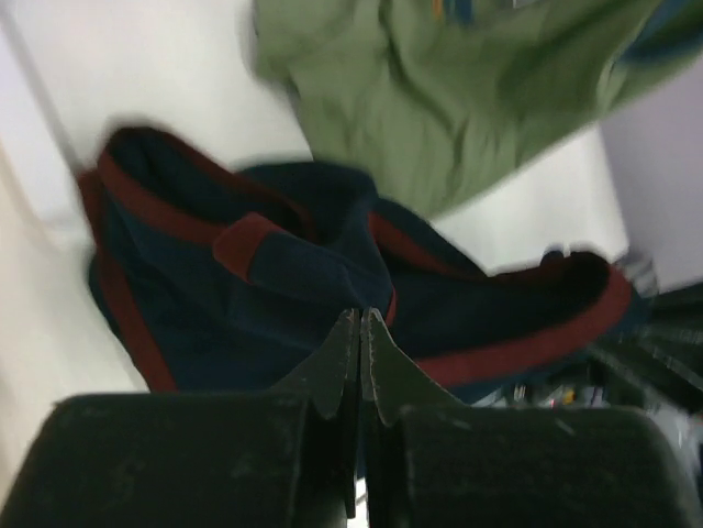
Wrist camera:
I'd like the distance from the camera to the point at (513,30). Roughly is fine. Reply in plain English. 42cm from the camera.
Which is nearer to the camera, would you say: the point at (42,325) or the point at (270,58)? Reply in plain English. The point at (42,325) is closer.
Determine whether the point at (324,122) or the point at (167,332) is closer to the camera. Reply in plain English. It looks like the point at (167,332) is nearer.
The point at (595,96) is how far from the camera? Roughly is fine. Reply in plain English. 38cm.
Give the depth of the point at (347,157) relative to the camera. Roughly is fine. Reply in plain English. Its depth is about 41cm.
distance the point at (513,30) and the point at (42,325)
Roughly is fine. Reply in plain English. I get 47cm.
